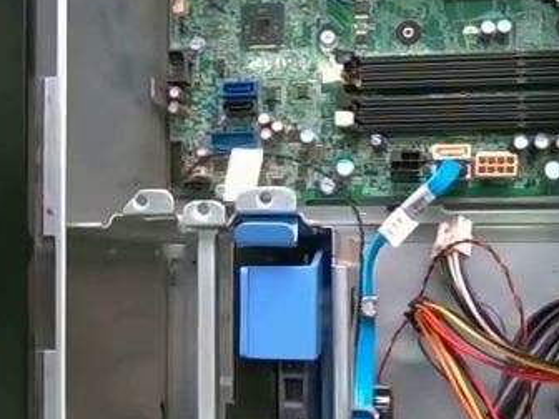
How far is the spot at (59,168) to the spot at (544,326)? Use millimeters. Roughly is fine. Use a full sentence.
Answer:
Measured in 3D, the distance from the spot at (59,168) to the spot at (544,326) is 202 millimetres.
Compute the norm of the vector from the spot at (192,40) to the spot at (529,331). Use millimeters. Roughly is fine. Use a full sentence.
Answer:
From the spot at (192,40) to the spot at (529,331) it is 213 millimetres.
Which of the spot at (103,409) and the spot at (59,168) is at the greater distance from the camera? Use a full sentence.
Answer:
Of the two, the spot at (103,409) and the spot at (59,168), the farther is the spot at (103,409).
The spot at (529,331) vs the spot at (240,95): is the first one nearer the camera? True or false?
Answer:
True.
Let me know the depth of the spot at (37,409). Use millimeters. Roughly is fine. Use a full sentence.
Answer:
The z-distance from the camera to the spot at (37,409) is 179 millimetres.
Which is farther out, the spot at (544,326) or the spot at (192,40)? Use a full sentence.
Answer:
Given the spot at (544,326) and the spot at (192,40), the farther one from the lens is the spot at (192,40).
